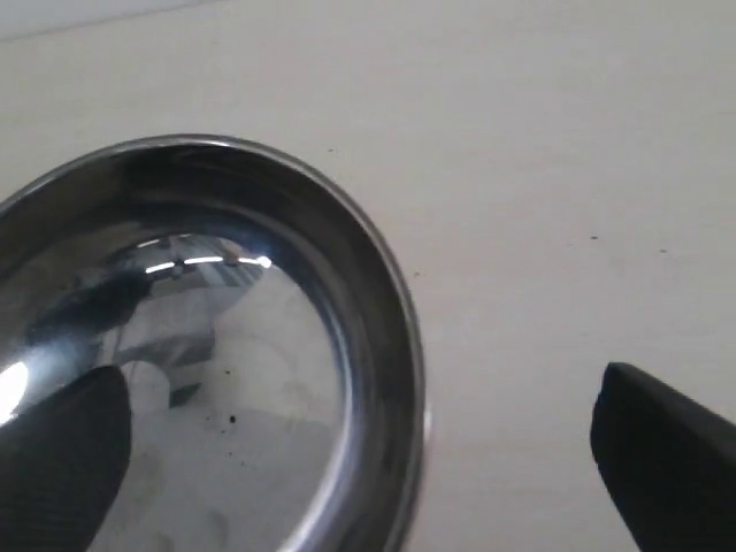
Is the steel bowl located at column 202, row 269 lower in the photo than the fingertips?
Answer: No.
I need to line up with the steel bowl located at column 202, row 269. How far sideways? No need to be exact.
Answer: Approximately 6 cm to the left.
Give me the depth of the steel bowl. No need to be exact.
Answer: Estimated at 20 cm.
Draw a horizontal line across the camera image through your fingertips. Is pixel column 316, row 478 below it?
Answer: Yes.
